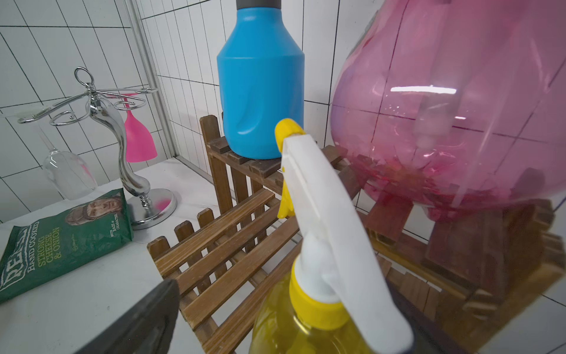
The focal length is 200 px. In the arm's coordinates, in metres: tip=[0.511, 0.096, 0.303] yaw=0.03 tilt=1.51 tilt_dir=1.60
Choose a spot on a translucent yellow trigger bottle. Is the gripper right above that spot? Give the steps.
Translucent yellow trigger bottle: at (333, 286)
Where the gripper would land: (275, 319)
Gap right in the image ~ 0.021 m
Gap up in the image ~ -0.015 m (as if seen from straight overhead; perspective puts the point's pixel above the landing spot)
Image right, in the arm's axes = (cos(yaw), sin(yaw)) = (cos(0.03), sin(0.03)) = (1.000, 0.030)
Image up, in the arm's axes = (-sin(yaw), cos(yaw)) = (-0.030, 1.000)
Move = gap right * image right + gap up * image up = 0.021 * (1.000, 0.030) + (-0.015) * (-0.030, 1.000) = (0.021, -0.014) m
Target = tip + move = (0.511, 0.096) + (0.021, -0.014) = (0.532, 0.082) m
Distance to move = sqrt(0.021**2 + (-0.014)**2) = 0.025 m
Lined up (within 0.02 m)? 0.025 >= 0.02, so no
